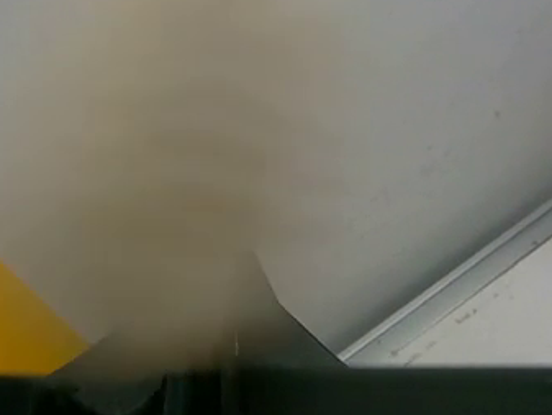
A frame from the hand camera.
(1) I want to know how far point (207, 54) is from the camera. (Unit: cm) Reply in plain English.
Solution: Looking through the camera, point (207, 54) is about 48.3cm away.
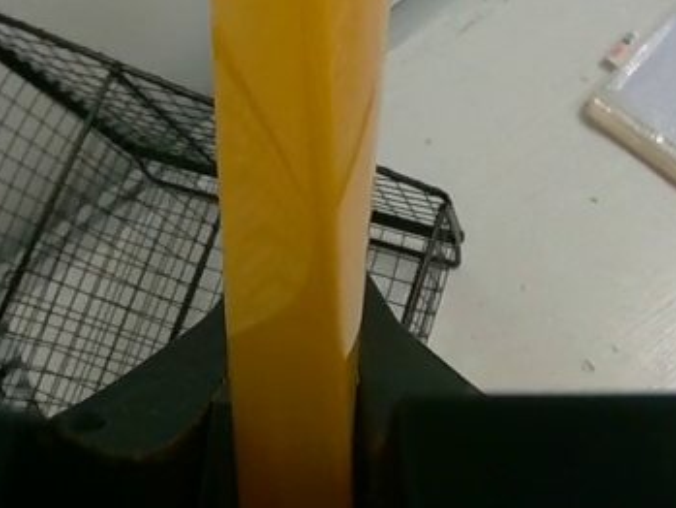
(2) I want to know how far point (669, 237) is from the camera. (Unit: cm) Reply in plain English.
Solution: Looking through the camera, point (669, 237) is about 44.1cm away.
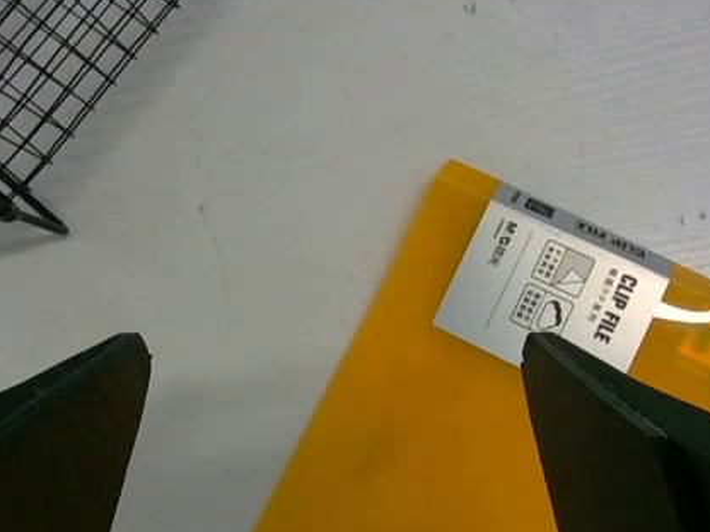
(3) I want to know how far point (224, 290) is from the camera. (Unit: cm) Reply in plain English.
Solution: Looking through the camera, point (224, 290) is about 27.7cm away.
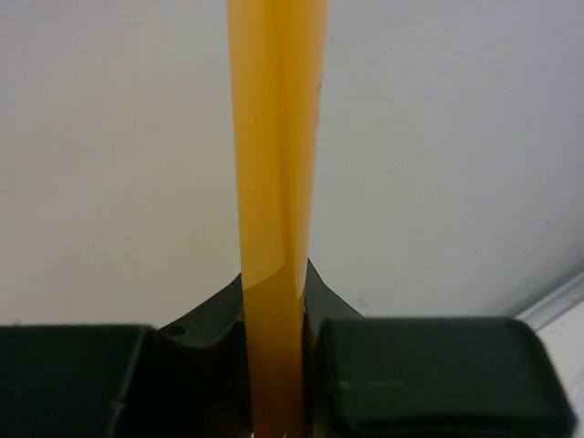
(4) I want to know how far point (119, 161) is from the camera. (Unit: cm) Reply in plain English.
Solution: Looking through the camera, point (119, 161) is about 35.4cm away.
